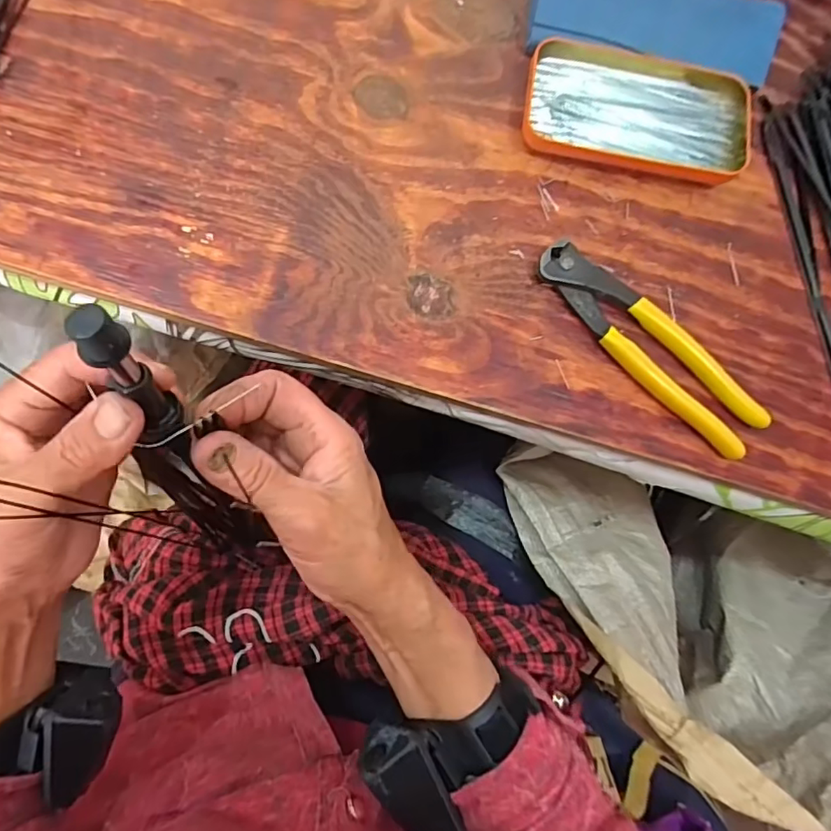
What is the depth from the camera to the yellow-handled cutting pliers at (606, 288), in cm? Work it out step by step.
Edge pixels: (550, 245), (757, 429)
Actual span parallel to the image plane ≈ 16.9 cm
Apparent span = √((757 - 550)² + (429 - 245)²) = 277 px
Focal length ≈ 560 px
Distance = focal length · actual span / apparent span = 560 · 16.9 / 277 = 34.2 cm
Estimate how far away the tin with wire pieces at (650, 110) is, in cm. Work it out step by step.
Edge pixels: (526, 90), (751, 133)
Actual span parallel to the image plane ≈ 14.9 cm
Apparent span = √((751 - 526)² + (133 - 90)²) = 229 px
Distance = focal length · actual span / apparent span = 560 · 14.9 / 229 = 36.4 cm
